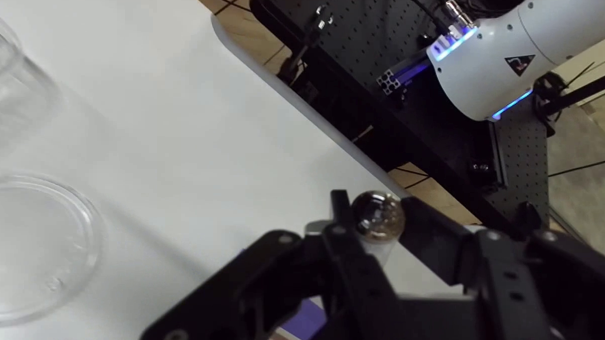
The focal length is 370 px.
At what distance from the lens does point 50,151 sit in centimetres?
34.0

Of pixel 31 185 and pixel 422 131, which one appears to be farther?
pixel 422 131

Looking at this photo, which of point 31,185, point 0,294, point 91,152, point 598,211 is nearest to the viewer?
point 0,294

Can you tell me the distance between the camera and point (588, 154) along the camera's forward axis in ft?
11.02

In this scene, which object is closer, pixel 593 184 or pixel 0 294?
pixel 0 294

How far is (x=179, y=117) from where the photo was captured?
42.1cm

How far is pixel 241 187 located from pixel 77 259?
0.561ft

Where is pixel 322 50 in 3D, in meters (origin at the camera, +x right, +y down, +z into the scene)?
(0.030, -0.184, 0.566)

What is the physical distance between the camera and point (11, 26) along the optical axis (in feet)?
1.21

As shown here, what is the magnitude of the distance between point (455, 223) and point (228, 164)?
33.0 cm

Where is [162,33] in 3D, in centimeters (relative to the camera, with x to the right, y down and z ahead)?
(-17.1, -16.7, 45.7)

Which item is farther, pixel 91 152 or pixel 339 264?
pixel 91 152

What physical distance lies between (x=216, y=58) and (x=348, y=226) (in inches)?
16.09

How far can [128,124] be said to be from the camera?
1.271 ft

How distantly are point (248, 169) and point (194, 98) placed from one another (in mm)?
105

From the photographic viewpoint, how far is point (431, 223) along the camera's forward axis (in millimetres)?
137

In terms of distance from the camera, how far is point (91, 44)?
1.326 ft

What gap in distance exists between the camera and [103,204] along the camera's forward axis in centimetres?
34.4

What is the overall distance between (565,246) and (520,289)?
0.125 ft

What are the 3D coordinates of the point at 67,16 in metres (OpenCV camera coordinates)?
(-0.251, -0.164, 0.403)

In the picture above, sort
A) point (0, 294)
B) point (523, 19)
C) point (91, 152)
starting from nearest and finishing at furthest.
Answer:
point (0, 294), point (91, 152), point (523, 19)

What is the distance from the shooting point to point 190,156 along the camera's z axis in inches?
16.03

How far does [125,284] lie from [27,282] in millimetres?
70
